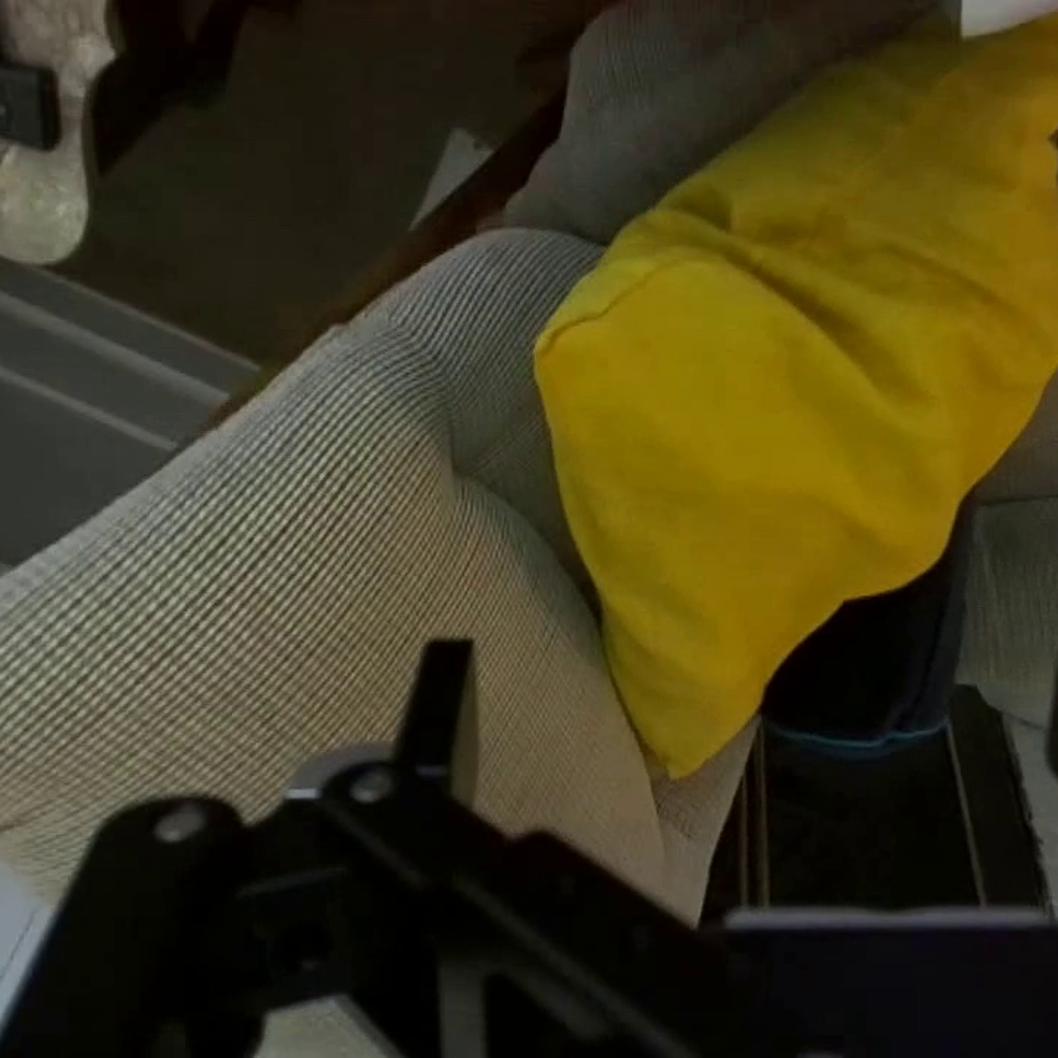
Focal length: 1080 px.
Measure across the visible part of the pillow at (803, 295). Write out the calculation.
True span ~ 21.3 cm
Opposite edges: (697, 173), (971, 489)
Span in pixels = sqrt((971 - 697)**2 + (489 - 173)**2) = 418 px
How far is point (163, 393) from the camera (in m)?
1.272
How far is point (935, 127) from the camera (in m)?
0.495
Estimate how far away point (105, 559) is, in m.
0.463
